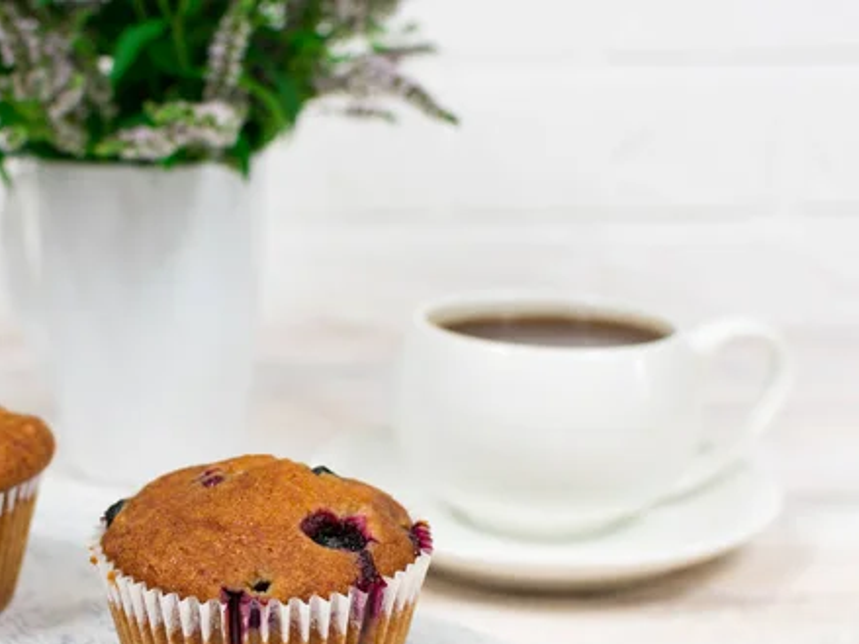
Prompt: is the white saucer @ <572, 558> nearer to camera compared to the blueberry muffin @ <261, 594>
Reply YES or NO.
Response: NO

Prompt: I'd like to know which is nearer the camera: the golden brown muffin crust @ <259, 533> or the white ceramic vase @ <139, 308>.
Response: the golden brown muffin crust

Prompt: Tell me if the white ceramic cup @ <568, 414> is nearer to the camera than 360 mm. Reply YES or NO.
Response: NO

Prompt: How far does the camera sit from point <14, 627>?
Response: about 624 mm

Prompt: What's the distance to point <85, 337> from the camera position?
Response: about 760 mm

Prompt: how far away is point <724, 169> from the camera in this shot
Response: about 1017 mm

